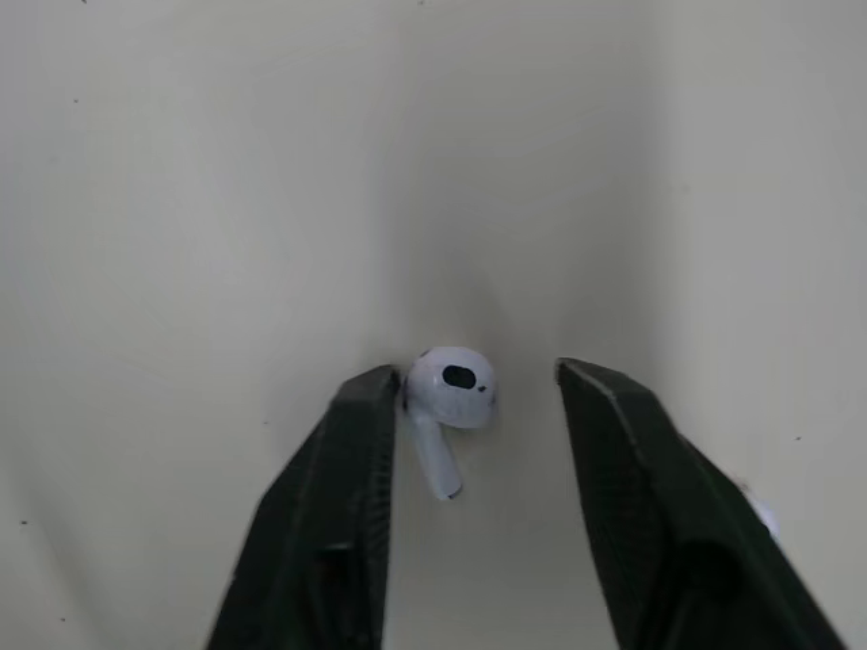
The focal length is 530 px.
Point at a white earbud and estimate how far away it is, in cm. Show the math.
Position in the image: (450, 386)
Endpoints: (449, 347), (449, 497)
Size in the image = 497 − 347 = 150 px
Actual size ≈ 3.0 cm
Distance = focal length × actual size / size in the image = 530 × 3.0 / 150 = 10.6 cm
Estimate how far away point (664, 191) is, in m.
0.100
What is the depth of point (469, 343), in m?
0.101
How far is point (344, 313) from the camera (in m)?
0.099
